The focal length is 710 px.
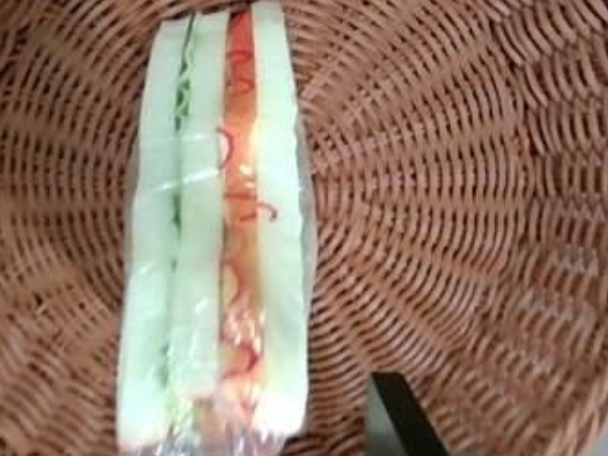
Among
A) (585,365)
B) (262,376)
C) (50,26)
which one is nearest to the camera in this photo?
(262,376)

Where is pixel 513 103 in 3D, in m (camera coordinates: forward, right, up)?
(0.289, 0.082, 0.050)

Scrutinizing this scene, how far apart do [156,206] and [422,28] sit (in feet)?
0.433

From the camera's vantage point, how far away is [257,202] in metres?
0.205

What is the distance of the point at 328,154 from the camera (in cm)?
28.1

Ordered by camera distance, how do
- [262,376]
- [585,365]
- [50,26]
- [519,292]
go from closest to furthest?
[262,376], [50,26], [585,365], [519,292]

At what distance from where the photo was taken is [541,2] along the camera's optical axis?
0.846ft

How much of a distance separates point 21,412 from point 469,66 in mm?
219

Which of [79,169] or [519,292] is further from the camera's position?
[519,292]

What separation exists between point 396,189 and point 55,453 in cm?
16.7

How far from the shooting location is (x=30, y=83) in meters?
0.259

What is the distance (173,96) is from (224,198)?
1.77 inches

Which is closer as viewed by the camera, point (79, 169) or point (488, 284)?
point (79, 169)

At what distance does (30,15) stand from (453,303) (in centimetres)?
20.2

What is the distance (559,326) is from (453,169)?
0.071m

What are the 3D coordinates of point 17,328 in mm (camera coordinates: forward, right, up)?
(282, -117, -41)

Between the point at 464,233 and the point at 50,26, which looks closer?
the point at 50,26

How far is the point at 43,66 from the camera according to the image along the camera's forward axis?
10.21 inches

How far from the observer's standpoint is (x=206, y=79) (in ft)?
0.749

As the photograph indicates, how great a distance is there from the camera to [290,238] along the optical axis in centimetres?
20.4

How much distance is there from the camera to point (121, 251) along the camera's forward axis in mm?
281

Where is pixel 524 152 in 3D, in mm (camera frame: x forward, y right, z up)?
(292, 86, 31)

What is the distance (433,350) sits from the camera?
309 millimetres
